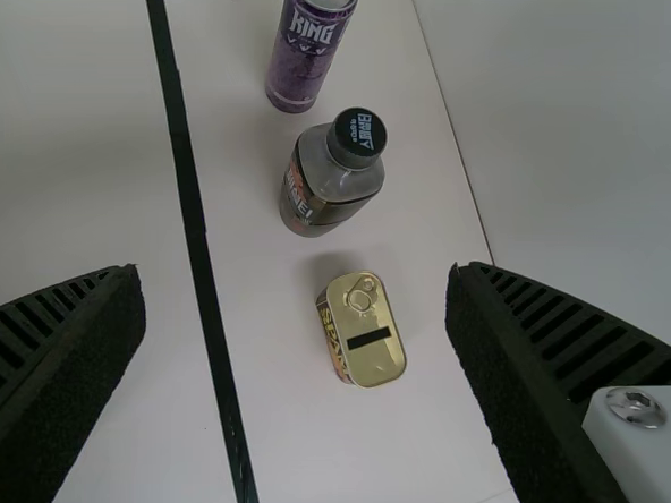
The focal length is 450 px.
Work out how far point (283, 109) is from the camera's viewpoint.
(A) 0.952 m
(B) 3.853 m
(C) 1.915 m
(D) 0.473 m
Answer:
D
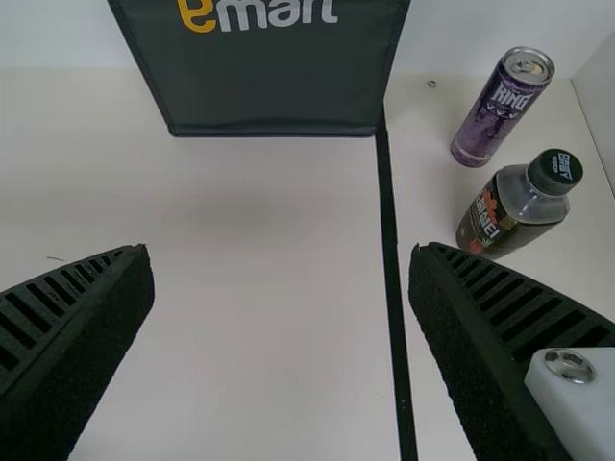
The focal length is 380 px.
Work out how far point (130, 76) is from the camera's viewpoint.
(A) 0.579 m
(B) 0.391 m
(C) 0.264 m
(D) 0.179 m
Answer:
A
